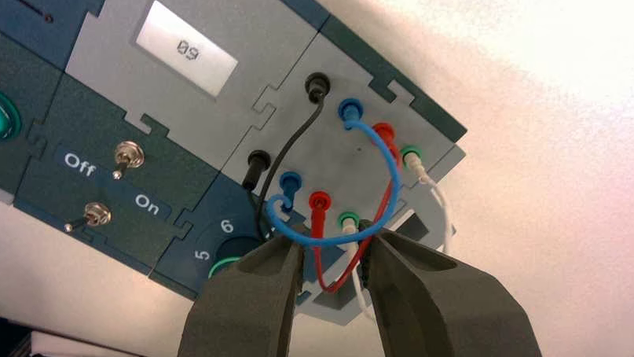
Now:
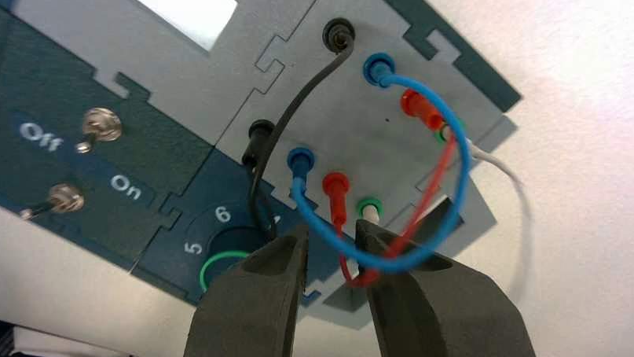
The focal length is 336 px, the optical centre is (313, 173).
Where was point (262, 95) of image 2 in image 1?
[258, 131]
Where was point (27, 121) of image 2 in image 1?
[68, 152]
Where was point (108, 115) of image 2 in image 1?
[134, 147]
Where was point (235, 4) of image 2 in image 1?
[235, 62]
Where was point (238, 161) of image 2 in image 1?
[239, 183]
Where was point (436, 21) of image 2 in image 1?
[394, 74]
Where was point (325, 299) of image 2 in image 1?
[315, 299]
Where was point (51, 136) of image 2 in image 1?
[87, 164]
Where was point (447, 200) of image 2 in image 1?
[414, 214]
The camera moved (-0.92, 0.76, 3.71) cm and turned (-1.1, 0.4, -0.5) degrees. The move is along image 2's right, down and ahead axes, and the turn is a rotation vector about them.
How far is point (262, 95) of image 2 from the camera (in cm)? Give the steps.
Same point in image 1: (258, 131)
Lens distortion: small
Corrected for the turn = (258, 131) rotated by (1.1, -0.4, 0.5) degrees = (256, 124)
Parallax in y = 124 - 95 = 29 px
Pixels from centre = 124 - 173 = -49 px
Depth = (focal length · move down - pixels from centre · move ahead) / parallax = (336 · 0.76 - (-49) · 3.71) / 29 = (255.36 - (-181.79)) / 29 = 437.15 / 29 = 15.1 cm
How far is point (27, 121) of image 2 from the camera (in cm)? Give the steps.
Same point in image 1: (68, 152)
Lens distortion: small
Corrected for the turn = (68, 152) rotated by (1.1, -0.4, 0.5) degrees = (64, 143)
Parallax in x = 64 - 27 = 37 px
Pixels from centre = 64 - 313 = -249 px
Depth = (focal length · move right - pixels from centre · move ahead) / parallax = (336 · (-0.92) - (-249) · 3.71) / 37 = (-309.12 - (-923.79)) / 37 = 614.67 / 37 = 16.6 cm
